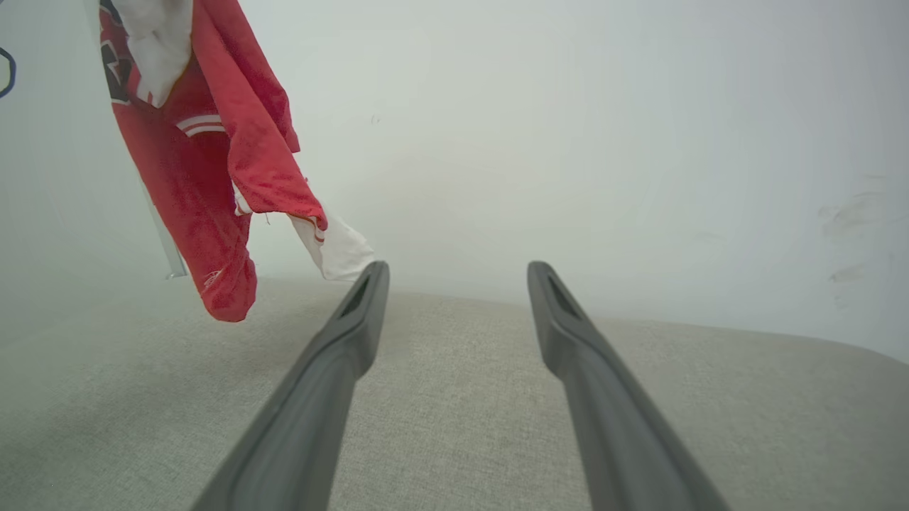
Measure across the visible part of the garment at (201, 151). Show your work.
Real span ≈ 12.6 cm
Edges: (143, 181), (288, 108)
Span in the image = √((288 - 143)² + (181 - 108)²) = 162 px
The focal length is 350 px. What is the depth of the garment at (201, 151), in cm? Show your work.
Depth = focal length · real span / span in the image = 350 · 12.6 / 162 = 27.2 cm
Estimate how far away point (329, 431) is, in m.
0.066
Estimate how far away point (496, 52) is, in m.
0.527
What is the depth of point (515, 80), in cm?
53.2
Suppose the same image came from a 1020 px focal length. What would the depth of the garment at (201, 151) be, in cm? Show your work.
Depth = focal length · real span / span in the image = 1020 · 12.6 / 162 = 79.3 cm
